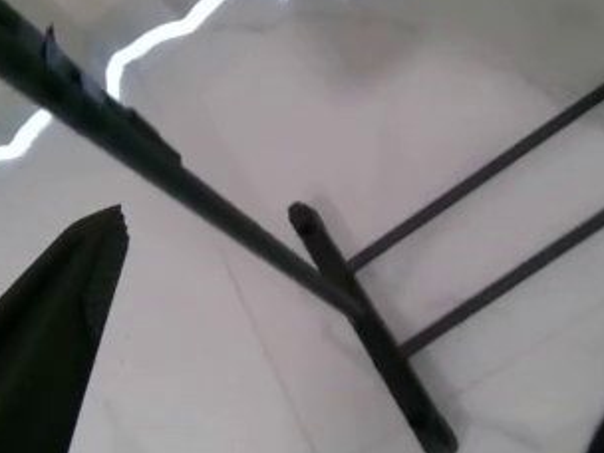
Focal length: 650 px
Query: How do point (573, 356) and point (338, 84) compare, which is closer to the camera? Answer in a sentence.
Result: Depth-wise, of point (573, 356) and point (338, 84), the nearer is point (573, 356).
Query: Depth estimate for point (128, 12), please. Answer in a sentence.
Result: In this image, the depth of point (128, 12) is roughly 125.7 centimeters.
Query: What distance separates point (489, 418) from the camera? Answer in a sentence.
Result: From the lens, point (489, 418) is about 78.0 centimeters away.
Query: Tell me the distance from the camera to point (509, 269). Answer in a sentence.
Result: The camera depth at point (509, 269) is 83.7 centimeters.
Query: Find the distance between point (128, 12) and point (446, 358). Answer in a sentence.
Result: In the real scene, point (128, 12) and point (446, 358) are separated by 88.4 centimeters, point to point.
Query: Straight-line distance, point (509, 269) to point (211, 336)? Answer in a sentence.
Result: Measured in 3D, the distance from point (509, 269) to point (211, 336) is 44.3 centimeters.
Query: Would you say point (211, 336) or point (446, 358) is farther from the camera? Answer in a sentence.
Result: Between point (446, 358) and point (211, 336), the one that lies farther from the camera is point (211, 336).
